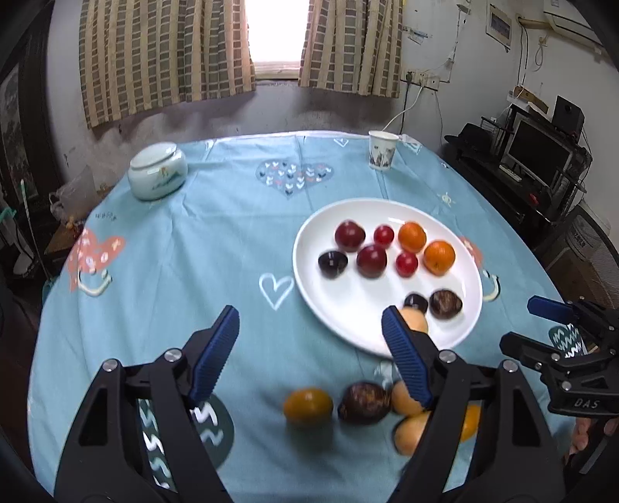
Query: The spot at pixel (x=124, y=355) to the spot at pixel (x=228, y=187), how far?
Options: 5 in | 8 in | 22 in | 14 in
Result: 14 in
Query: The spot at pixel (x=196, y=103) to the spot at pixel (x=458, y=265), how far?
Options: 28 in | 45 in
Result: 45 in
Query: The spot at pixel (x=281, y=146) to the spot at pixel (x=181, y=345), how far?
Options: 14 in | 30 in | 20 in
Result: 20 in
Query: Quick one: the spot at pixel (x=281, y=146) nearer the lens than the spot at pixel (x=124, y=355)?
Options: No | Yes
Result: No
